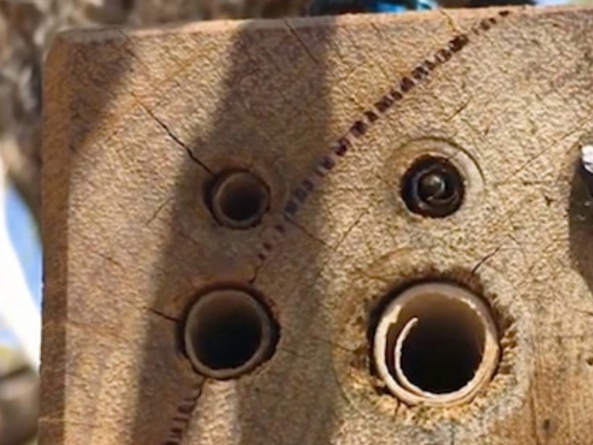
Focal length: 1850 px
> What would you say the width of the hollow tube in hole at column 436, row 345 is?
0.010 metres
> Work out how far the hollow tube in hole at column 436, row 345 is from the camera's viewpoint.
0.155 metres
